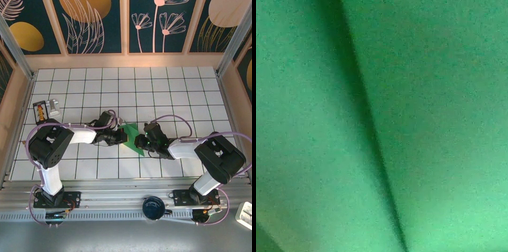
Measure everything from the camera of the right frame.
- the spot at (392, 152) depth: 9.3 centimetres.
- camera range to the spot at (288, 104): 7.3 centimetres.
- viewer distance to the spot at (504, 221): 9.5 centimetres.
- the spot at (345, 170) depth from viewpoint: 8.7 centimetres.
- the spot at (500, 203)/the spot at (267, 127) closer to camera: The spot at (267, 127).
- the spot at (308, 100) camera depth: 7.6 centimetres.
